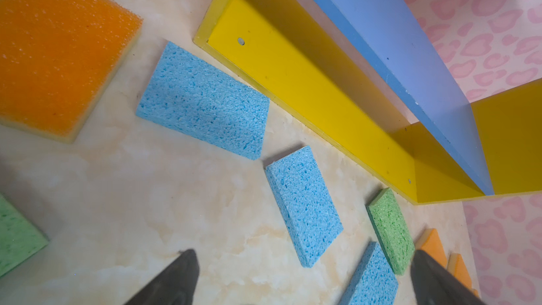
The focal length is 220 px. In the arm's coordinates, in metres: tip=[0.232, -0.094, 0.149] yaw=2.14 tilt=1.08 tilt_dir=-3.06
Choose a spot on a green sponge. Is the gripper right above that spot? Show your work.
Green sponge: at (384, 211)
Spot straight below the gripper: (190, 254)
Error right in the picture ~ 0.289 m
Error up in the picture ~ 0.053 m
Picture right, in the arm's axes = (cos(yaw), sin(yaw)) = (cos(2.14), sin(2.14)) = (-0.539, 0.842)
Picture up, in the arm's axes = (-sin(yaw), cos(yaw)) = (-0.842, -0.539)
Move = error right * picture right + error up * picture up = 0.289 * (-0.539, 0.842) + 0.053 * (-0.842, -0.539) = (-0.200, 0.215) m
New position = tip + move = (0.232, -0.094) + (-0.200, 0.215) = (0.032, 0.121) m
Distance to move = sqrt((-0.200)**2 + 0.215**2) = 0.294 m
Lined up (within 0.02 m)? 0.294 >= 0.02, so no
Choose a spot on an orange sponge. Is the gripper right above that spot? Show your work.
Orange sponge: at (66, 33)
Spot straight below the gripper: (190, 254)
Error right in the picture ~ -0.121 m
Error up in the picture ~ 0.141 m
Picture right, in the arm's axes = (cos(yaw), sin(yaw)) = (cos(2.14), sin(2.14)) = (-0.539, 0.842)
Picture up, in the arm's axes = (-sin(yaw), cos(yaw)) = (-0.842, -0.539)
Move = error right * picture right + error up * picture up = -0.121 * (-0.539, 0.842) + 0.141 * (-0.842, -0.539) = (-0.054, -0.178) m
New position = tip + move = (0.232, -0.094) + (-0.054, -0.178) = (0.178, -0.272) m
Distance to move = sqrt((-0.054)**2 + (-0.178)**2) = 0.186 m
Lined up (within 0.02 m)? 0.186 >= 0.02, so no
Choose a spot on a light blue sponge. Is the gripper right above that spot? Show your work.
Light blue sponge: at (366, 302)
Spot straight below the gripper: (190, 254)
Error right in the picture ~ 0.226 m
Error up in the picture ~ -0.060 m
Picture right, in the arm's axes = (cos(yaw), sin(yaw)) = (cos(2.14), sin(2.14)) = (-0.539, 0.842)
Picture up, in the arm's axes = (-sin(yaw), cos(yaw)) = (-0.842, -0.539)
Move = error right * picture right + error up * picture up = 0.226 * (-0.539, 0.842) + (-0.060) * (-0.842, -0.539) = (-0.071, 0.223) m
New position = tip + move = (0.232, -0.094) + (-0.071, 0.223) = (0.161, 0.129) m
Distance to move = sqrt((-0.071)**2 + 0.223**2) = 0.234 m
Lined up (within 0.02 m)? 0.234 >= 0.02, so no
